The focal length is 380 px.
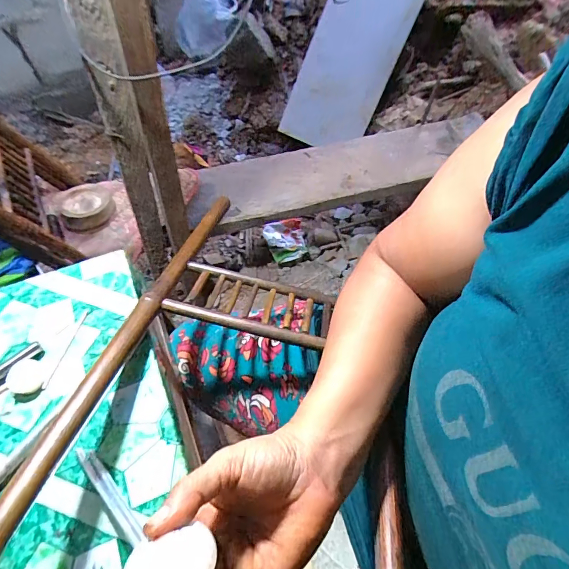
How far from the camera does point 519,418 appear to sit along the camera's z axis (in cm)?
20.1

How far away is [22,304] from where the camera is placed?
42.0cm

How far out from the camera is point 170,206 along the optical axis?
703 mm

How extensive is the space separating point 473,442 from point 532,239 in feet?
0.391

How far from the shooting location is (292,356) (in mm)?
463

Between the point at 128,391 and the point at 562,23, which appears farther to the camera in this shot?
the point at 562,23

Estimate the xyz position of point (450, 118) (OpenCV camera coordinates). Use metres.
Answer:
(0.468, -0.468, 1.073)

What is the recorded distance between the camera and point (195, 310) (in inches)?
16.17

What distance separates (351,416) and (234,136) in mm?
1094

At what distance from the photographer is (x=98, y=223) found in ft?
2.620

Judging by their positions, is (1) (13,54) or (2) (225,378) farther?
(1) (13,54)

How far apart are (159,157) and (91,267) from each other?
24.0cm

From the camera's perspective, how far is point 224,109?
120.0 cm

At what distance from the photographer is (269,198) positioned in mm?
867

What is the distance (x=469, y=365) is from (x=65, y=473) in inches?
13.91

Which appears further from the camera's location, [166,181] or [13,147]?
[13,147]

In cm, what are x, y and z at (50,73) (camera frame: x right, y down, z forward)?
(-74.6, -67.1, 121.2)

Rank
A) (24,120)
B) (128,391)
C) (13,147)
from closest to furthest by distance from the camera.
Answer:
(128,391) → (13,147) → (24,120)

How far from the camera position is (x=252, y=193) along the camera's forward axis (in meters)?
0.864

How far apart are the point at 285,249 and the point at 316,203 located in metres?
0.210

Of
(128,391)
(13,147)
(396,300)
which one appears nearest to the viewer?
(396,300)

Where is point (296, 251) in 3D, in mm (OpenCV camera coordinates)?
(34, -92, 1063)

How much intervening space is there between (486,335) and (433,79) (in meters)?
1.265
